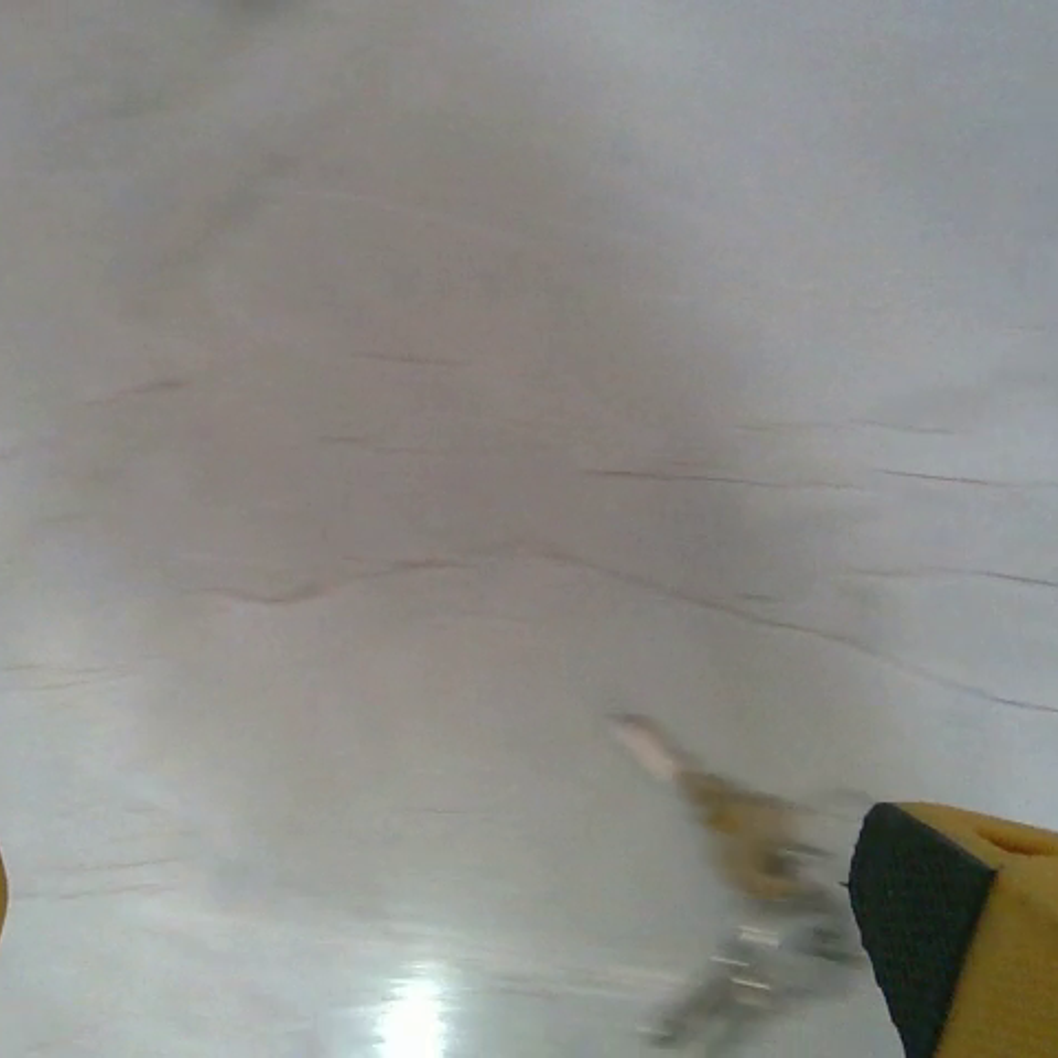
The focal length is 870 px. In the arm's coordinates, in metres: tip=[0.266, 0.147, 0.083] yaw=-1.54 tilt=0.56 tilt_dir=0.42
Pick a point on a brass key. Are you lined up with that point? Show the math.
Brass key: at (743, 851)
Where the gripper would land: (516, 736)
Error right in the image: about 0.040 m
Error up in the image: about -0.019 m
Image right, in the arm's axes = (cos(yaw), sin(yaw)) = (cos(-1.54), sin(-1.54)) = (0.031, -1.000)
Image up, in the arm's axes = (-sin(yaw), cos(yaw)) = (1.000, 0.031)
Move = error right * image right + error up * image up = 0.040 * (0.031, -1.000) + (-0.019) * (1.000, 0.031) = (-0.018, -0.041) m
Goal = tip + move = (0.266, 0.147) + (-0.018, -0.041) = (0.248, 0.106) m
Distance to move = sqrt((-0.018)^2 + (-0.041)^2) = 0.045 m
Lined up (within 0.02 m)? 0.045 >= 0.02, so no
